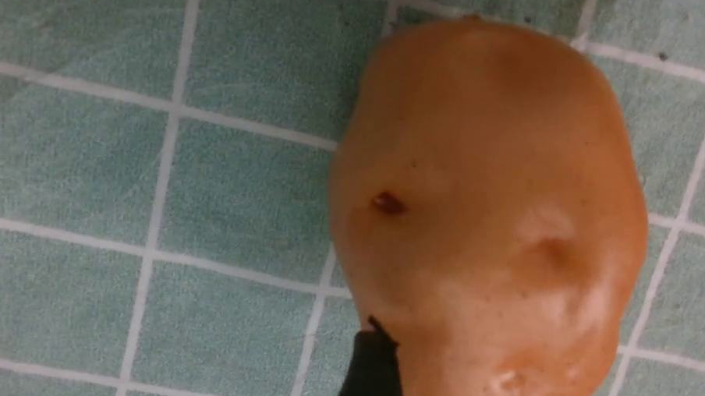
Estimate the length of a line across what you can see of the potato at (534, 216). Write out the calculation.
Real span ~ 6.3 cm
Endpoints: (341, 265), (642, 189)
Span in the image = sqrt((642 - 341)**2 + (265 - 189)**2) = 310 px
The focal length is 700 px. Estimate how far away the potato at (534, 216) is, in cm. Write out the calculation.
Distance from the camera = focal length * real span / span in the image = 700 * 6.3 / 310 = 14.2 cm
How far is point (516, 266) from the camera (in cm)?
13.0
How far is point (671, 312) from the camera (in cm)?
21.1
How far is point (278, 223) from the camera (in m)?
0.188
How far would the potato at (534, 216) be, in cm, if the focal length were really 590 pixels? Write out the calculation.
Distance from the camera = focal length * real span / span in the image = 590 * 6.3 / 310 = 12.0 cm
